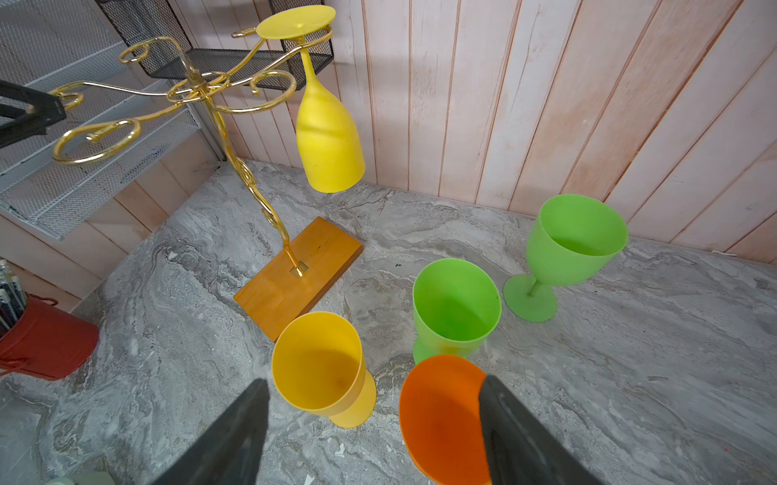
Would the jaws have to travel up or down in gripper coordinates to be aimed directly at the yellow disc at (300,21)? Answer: up
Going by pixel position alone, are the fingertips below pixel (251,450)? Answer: no
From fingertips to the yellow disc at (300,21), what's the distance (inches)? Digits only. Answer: 11.7
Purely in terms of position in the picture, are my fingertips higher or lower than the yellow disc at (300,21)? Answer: lower
